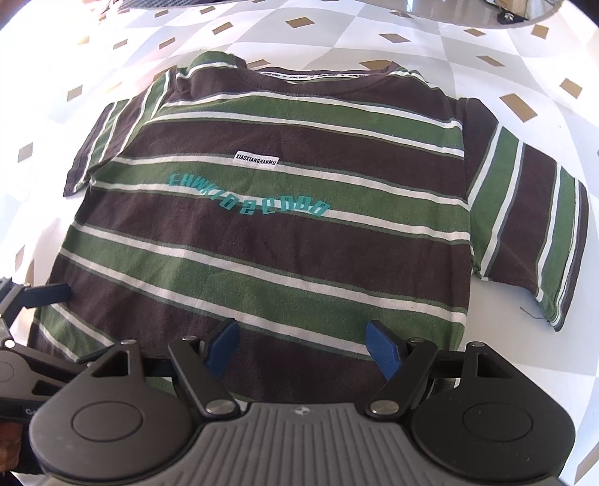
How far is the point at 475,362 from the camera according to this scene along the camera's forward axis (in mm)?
72

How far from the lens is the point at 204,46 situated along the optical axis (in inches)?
15.28

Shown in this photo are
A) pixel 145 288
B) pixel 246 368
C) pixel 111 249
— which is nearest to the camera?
pixel 246 368

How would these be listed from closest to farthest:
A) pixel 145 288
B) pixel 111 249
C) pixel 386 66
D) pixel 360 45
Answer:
pixel 145 288 → pixel 111 249 → pixel 386 66 → pixel 360 45

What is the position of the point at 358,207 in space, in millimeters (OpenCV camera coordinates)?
(40, -37, 192)

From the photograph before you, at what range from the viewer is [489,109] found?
8.59 inches

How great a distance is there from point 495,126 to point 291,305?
25.6cm

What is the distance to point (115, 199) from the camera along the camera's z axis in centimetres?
23.0

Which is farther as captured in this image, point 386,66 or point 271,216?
point 386,66

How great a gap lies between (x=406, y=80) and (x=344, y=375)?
264 mm

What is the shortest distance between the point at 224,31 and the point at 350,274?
0.548 meters

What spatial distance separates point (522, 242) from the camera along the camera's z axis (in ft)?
0.539

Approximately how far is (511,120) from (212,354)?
13.47 inches

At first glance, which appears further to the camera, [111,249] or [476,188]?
[111,249]

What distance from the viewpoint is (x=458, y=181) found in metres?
0.188

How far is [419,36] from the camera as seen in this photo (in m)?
0.356

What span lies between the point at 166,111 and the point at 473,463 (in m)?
0.353

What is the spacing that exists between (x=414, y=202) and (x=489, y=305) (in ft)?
0.301

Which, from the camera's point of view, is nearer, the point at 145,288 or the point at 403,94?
the point at 145,288

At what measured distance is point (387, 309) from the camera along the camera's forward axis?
0.160m

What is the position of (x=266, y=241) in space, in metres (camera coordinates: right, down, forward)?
(-0.024, -0.013, 0.190)

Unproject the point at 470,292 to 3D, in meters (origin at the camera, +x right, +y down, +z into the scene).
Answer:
(0.115, 0.023, 0.165)

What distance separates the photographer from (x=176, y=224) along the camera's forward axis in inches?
8.02
